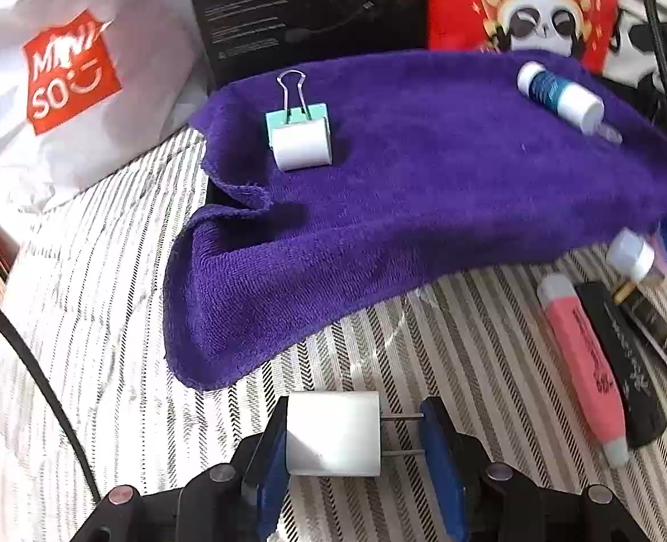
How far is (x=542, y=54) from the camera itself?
252 mm

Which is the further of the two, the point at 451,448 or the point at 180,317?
the point at 180,317

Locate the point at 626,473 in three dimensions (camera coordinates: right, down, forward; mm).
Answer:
(116, 77, 83)

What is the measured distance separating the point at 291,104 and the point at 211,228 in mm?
167

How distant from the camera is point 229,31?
249 millimetres

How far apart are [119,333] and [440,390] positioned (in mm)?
162

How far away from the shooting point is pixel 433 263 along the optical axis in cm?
14.0

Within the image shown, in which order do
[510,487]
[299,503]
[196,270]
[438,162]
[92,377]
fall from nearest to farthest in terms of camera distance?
[510,487] → [299,503] → [196,270] → [92,377] → [438,162]

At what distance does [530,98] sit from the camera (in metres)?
0.248

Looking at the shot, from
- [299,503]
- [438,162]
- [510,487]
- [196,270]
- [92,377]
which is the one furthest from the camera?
[438,162]

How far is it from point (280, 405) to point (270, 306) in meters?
0.041

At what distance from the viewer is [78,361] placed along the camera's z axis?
0.154 m

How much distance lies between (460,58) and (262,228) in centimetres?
24.0

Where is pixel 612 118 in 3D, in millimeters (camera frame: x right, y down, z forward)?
(240, -148, 214)

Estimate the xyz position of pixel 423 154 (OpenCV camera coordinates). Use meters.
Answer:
(0.054, -0.074, 0.205)

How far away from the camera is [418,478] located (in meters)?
0.103

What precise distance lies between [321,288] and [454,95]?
22.6 centimetres

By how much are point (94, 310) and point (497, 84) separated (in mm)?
360

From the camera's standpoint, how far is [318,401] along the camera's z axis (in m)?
0.101

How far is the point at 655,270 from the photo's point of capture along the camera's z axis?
13.8 cm

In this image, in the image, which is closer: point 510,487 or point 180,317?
point 510,487

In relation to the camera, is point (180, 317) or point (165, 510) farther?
point (180, 317)

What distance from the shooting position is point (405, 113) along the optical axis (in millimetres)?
242
